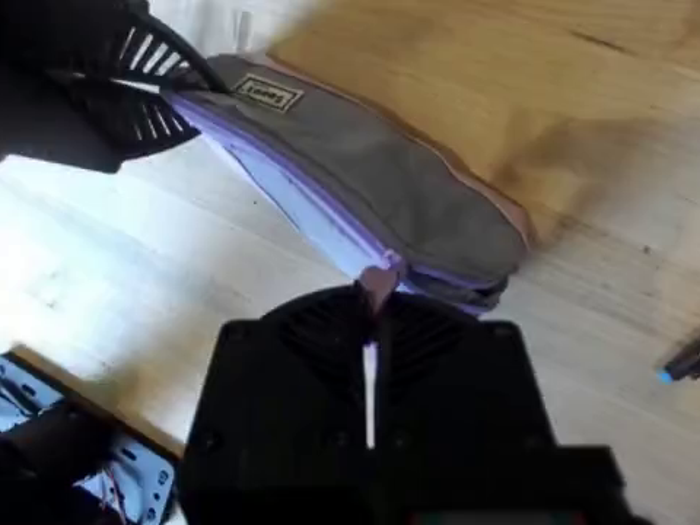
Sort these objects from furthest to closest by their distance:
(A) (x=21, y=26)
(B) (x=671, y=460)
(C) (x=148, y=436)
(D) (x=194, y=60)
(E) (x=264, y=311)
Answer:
(C) (x=148, y=436)
(E) (x=264, y=311)
(B) (x=671, y=460)
(D) (x=194, y=60)
(A) (x=21, y=26)

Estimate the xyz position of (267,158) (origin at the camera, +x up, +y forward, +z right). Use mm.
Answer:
(48, 245, -38)

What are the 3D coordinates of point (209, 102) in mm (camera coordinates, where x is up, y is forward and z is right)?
(80, 267, -70)

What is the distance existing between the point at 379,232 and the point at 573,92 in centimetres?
15.4

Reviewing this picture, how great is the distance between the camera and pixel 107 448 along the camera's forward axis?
0.445 m

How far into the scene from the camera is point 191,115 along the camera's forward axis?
264mm

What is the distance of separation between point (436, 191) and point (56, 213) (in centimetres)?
32.8

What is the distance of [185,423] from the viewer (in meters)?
0.423

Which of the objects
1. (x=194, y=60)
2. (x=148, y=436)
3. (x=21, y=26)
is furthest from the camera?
(x=148, y=436)

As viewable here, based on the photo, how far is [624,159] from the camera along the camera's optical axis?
286 millimetres

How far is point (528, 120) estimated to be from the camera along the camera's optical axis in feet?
0.987

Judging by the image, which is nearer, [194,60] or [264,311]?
[194,60]

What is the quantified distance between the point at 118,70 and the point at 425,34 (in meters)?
0.171

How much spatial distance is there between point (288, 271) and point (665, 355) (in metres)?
0.237

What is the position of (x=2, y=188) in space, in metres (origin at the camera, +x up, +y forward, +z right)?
(0.062, 0.456, -0.292)

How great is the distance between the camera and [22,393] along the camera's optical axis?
0.469m

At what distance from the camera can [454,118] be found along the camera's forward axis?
0.315 metres

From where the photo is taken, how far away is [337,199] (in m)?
0.228

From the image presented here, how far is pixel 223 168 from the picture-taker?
1.236 feet

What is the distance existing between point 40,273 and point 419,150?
34.3cm

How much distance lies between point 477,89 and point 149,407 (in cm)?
34.4
